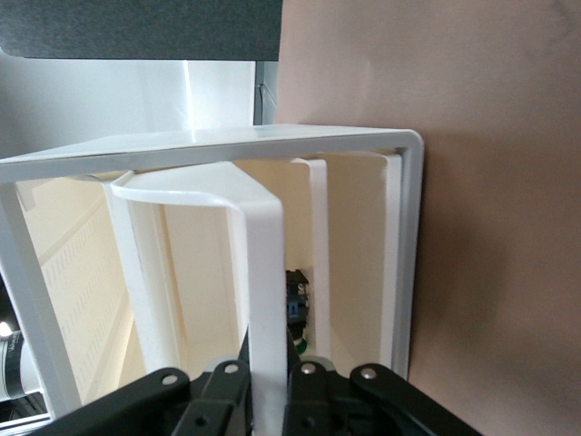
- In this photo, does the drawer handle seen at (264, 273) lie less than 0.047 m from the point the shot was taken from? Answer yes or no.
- No
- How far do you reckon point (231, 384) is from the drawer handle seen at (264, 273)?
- It comes to 36 mm.
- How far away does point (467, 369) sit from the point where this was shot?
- 255 mm, roughly.
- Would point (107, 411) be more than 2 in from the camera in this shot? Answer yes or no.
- Yes
